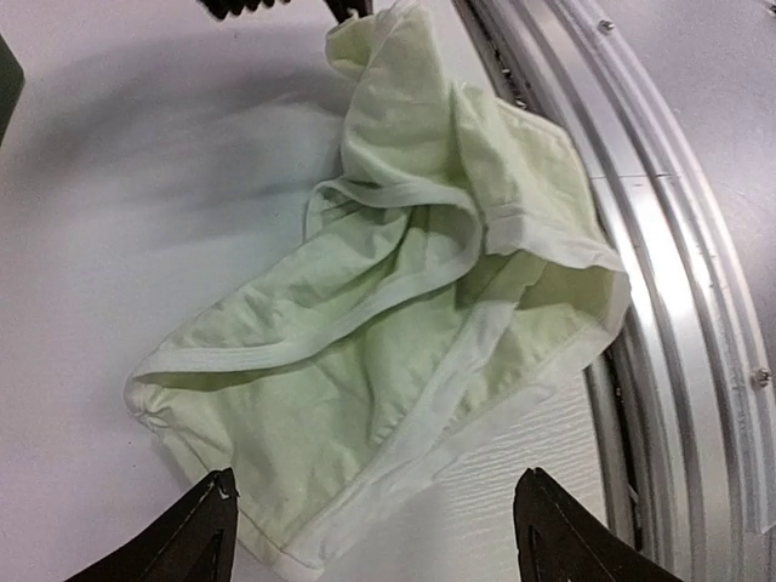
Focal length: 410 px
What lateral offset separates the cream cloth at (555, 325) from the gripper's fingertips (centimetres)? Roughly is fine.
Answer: right: 8 centimeters
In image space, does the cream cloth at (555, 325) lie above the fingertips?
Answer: yes
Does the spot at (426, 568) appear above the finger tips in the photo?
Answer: no
